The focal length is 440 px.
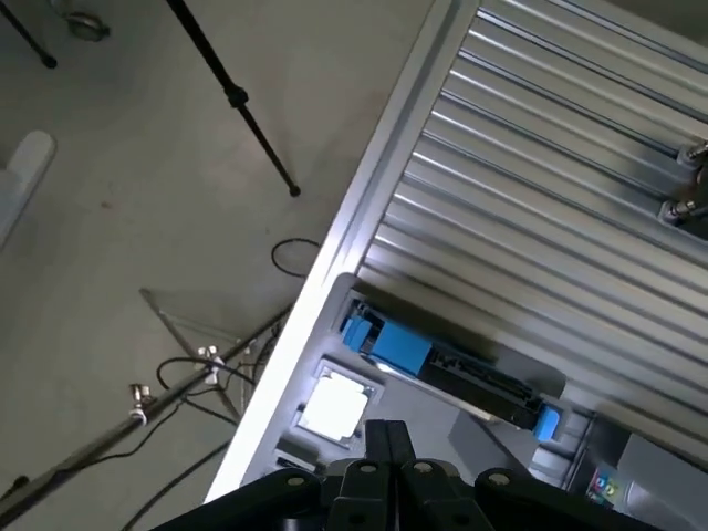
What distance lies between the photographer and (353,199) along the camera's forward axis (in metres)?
0.377

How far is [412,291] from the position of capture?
14.83 inches

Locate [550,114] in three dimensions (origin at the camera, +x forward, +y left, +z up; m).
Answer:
(0.381, -0.174, 0.138)

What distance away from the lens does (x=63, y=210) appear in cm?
122.0

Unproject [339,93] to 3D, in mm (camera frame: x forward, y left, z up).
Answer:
(1235, 40, 504)

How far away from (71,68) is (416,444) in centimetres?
142.5

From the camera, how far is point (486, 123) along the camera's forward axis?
0.381m

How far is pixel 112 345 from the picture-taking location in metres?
1.209

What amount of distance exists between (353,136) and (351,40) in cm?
28.0

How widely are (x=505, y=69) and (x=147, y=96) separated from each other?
1.159 metres

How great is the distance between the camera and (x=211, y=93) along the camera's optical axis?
4.047 ft

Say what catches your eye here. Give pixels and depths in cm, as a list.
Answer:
- disk (403, 352): 21.6 cm
- small square CPU chip (331, 406): 35.3 cm

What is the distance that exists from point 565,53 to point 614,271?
0.648ft

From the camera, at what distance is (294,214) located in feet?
4.015

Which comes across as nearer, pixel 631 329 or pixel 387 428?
pixel 387 428

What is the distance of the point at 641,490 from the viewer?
1.006 feet

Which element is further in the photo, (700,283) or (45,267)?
(45,267)

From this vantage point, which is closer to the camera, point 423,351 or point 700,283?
point 423,351
